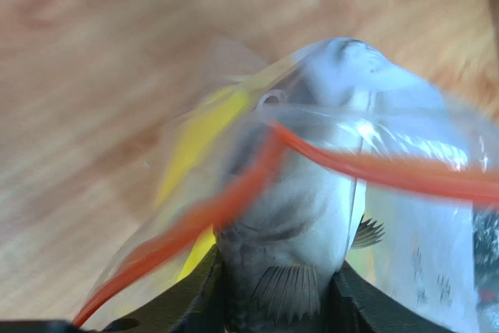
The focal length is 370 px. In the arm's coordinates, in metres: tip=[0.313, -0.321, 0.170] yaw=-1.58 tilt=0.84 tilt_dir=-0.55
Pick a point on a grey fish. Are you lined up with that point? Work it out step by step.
Grey fish: pixel (287, 246)
Where the gripper would land, going straight down: (180, 198)
Offset right in the picture ≈ -0.016 m (measured in the arm's xy plane; from this camera angle, the point appears right of the landing spot)
Offset up in the picture ≈ 0.014 m (measured in the arm's xy plane; from this camera angle, the point appears below the landing spot)
Picture right, in the arm's axes = (cos(yaw), sin(yaw)) = (cos(-1.58), sin(-1.58)) = (-0.009, -1.000)
Picture up, in the arm's axes = (-sin(yaw), cos(yaw)) = (1.000, -0.009)
Move = offset right · picture right + offset up · picture up = -0.016 · (-0.009, -1.000) + 0.014 · (1.000, -0.009) = (0.014, 0.016) m
New position = tip + move = (0.313, -0.321) + (0.014, 0.016) = (0.327, -0.305) m
Distance to move = √(0.014² + 0.016²) = 0.021 m
Lined up (within 0.02 m)? 0.021 ≥ 0.02, so no
